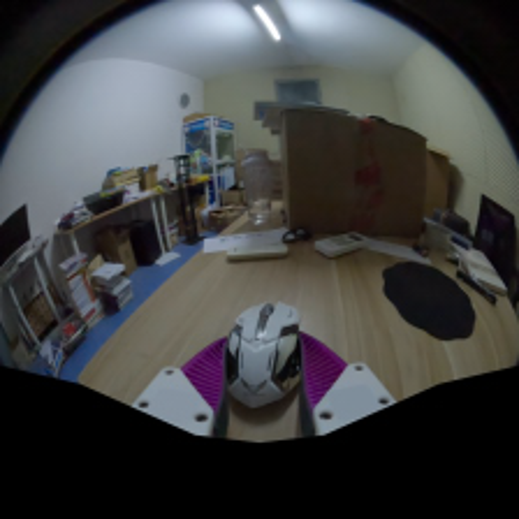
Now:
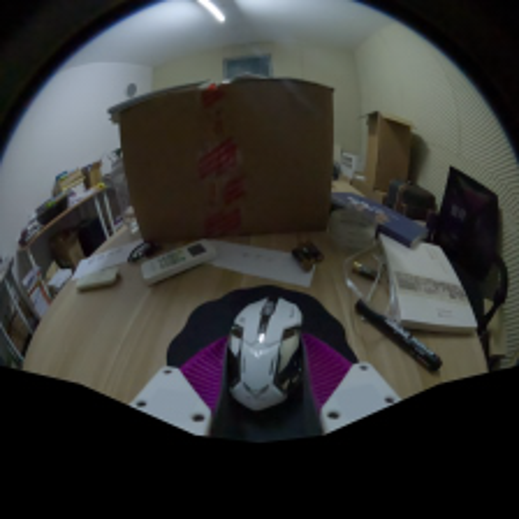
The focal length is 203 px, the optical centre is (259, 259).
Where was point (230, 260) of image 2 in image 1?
[378, 248]
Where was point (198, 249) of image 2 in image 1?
[355, 237]
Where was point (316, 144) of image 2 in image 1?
[420, 176]
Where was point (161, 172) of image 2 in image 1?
[324, 173]
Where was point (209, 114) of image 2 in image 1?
[364, 140]
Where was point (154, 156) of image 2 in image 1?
[320, 159]
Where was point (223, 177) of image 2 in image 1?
[370, 188]
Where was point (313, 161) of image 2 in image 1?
[418, 187]
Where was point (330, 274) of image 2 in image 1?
[437, 260]
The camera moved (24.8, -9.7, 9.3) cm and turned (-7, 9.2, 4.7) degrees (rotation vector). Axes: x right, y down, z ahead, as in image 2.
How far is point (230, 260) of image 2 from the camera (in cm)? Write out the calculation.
Same point in image 1: (378, 248)
Lens distortion: too large to triangulate
Depth by eye ~ 34.3 cm
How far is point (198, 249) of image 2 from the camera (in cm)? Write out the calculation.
Same point in image 1: (355, 237)
Lens distortion: too large to triangulate
Depth by eye ~ 34.6 cm
